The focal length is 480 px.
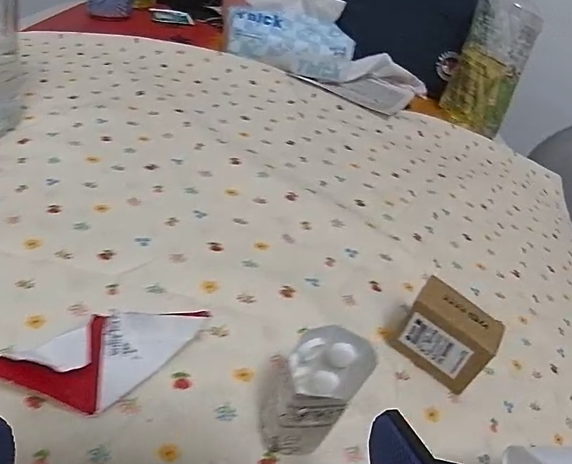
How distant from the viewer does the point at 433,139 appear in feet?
1.61

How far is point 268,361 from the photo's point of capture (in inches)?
7.80

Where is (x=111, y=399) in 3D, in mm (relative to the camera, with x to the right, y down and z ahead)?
(-62, 61, 159)

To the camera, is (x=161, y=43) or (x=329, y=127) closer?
(x=329, y=127)

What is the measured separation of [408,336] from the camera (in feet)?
0.72

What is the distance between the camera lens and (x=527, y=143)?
1.03m

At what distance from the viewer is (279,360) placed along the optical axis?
0.656 feet

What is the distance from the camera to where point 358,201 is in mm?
332

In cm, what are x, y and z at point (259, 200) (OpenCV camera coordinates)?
(-1.6, -2.0, 29.5)

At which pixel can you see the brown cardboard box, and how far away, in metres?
(450, 333), 0.205 metres

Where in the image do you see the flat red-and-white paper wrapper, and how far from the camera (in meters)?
(104,354), 0.166 meters

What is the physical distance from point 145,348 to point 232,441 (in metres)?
0.05

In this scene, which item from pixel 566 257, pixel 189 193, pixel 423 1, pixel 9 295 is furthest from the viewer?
pixel 423 1

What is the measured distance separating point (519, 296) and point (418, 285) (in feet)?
0.30

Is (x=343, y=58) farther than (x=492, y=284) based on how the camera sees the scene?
Yes

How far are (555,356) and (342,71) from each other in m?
0.38

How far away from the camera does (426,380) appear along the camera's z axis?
0.710 ft

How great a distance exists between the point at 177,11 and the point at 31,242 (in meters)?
0.60

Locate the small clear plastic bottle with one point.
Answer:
(309, 392)

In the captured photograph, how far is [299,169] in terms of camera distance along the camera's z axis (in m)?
0.34
